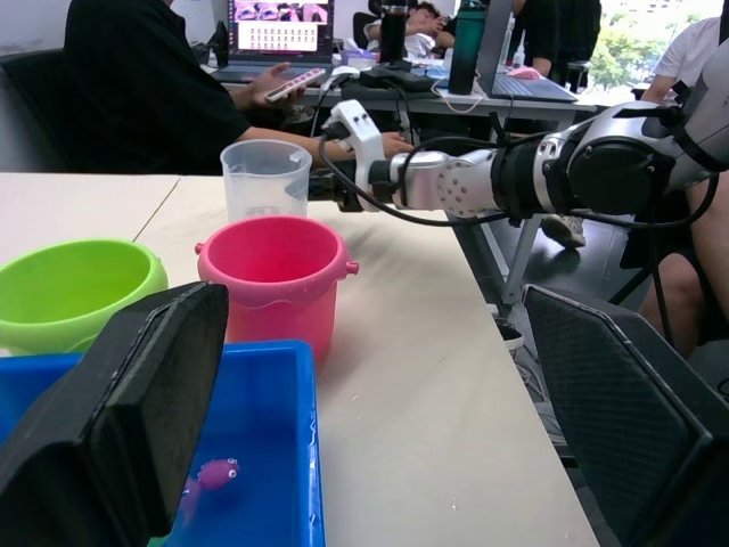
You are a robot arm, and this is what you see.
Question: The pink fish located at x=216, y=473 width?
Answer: Around 16 mm across.

